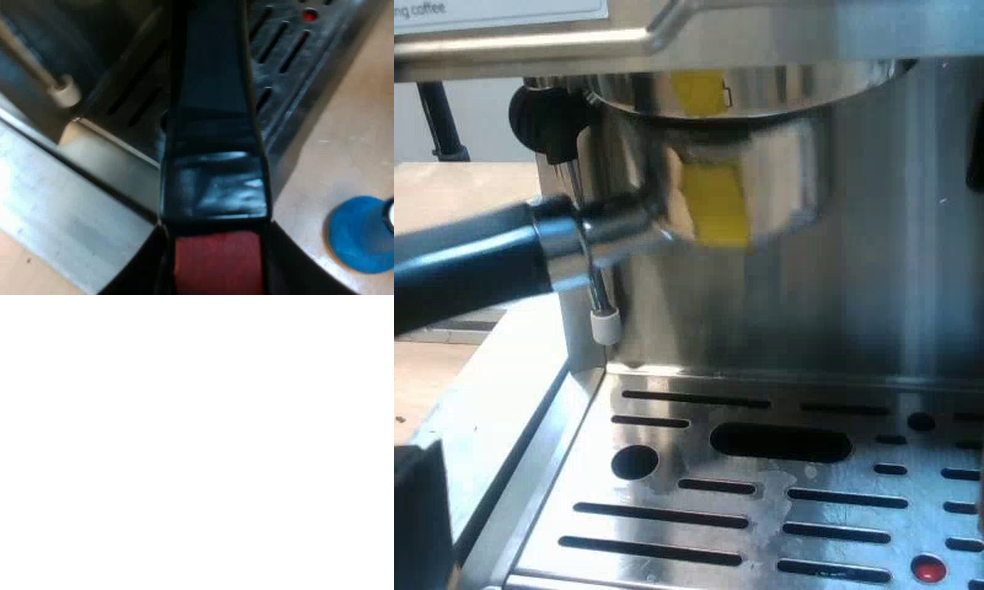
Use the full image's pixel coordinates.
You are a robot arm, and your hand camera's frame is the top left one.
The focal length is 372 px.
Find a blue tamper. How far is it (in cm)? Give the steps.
Pixel: (360, 234)
Edges: (359, 196), (359, 272)
Size in pixels = 272 - 196 = 76 px
Real size ≈ 4.9 cm
Depth = focal length × real size / size in pixels = 372 × 4.9 / 76 = 24.0 cm
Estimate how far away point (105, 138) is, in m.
0.23
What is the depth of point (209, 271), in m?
0.08
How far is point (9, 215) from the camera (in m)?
0.23
